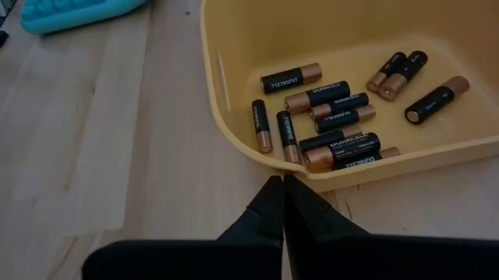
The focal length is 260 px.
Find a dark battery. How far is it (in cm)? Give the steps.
Location: (359, 115)
Edges: (315, 127), (375, 110)
Size in pixels = √((375 − 315)² + (127 − 110)²) = 62 px
Actual size ≈ 4.6 cm
Depth = focal length × actual size ÷ size in pixels = 260 × 4.6 ÷ 62 = 19.3 cm
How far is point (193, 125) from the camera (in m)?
0.207
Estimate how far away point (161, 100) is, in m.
0.224
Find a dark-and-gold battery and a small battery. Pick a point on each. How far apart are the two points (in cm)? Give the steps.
Dark-and-gold battery: at (429, 105), depth ≈ 17.5 cm
Small battery: at (299, 102), depth ≈ 19.0 cm
Difference in the image plane ≈ 8.8 cm
Depth difference = 19.0 − 17.5 = 1.5 cm
Total distance = √(difference in the image plane² + depth difference²) = √(8.8² + 1.5²) = 8.9 cm
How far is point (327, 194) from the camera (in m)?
0.166
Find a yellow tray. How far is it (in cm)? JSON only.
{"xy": [267, 36], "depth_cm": 19.9}
